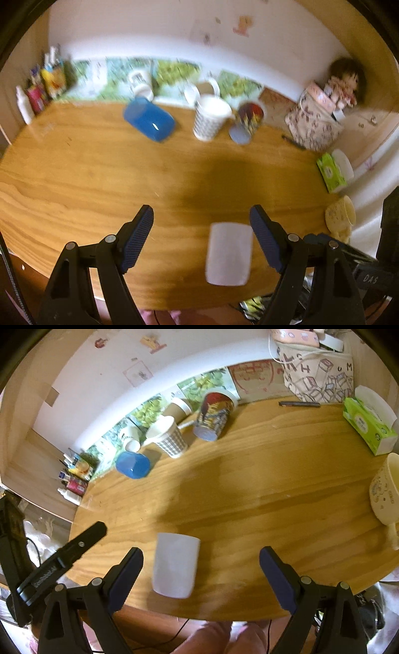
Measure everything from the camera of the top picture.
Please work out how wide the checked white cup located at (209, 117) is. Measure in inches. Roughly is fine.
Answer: 3 in
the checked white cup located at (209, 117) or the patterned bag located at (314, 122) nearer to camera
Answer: the checked white cup
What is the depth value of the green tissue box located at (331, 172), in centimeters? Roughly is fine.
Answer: 37 cm
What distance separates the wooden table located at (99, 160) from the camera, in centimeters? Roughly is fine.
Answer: 25 cm
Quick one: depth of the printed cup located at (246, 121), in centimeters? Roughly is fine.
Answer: 33 cm
